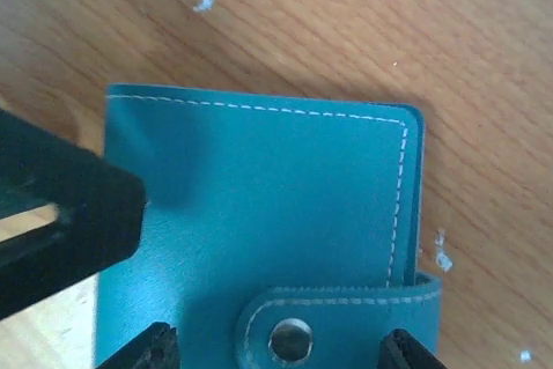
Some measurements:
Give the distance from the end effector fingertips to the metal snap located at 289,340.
0.2 centimetres
